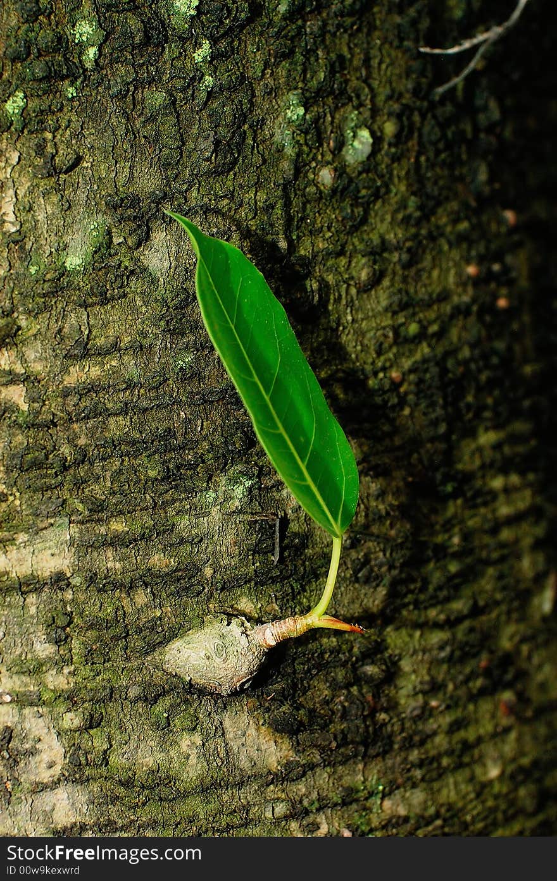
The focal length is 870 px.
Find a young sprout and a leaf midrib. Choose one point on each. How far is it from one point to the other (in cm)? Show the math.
Young sprout: at (282, 441), depth ≈ 24.4 cm
Leaf midrib: at (271, 407), depth ≈ 24.1 cm
Offset across the image ≈ 1.0 cm
Depth offset = 24.4 - 24.1 = 0.3 cm
Straight-line distance = √(offset across the image² + depth offset²) = √(1.0² + 0.3²) = 1.0 cm
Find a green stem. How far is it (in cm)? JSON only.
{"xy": [329, 582], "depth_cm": 25.5}
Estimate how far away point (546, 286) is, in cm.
26.9
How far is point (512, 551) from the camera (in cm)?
27.0
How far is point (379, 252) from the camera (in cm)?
25.4
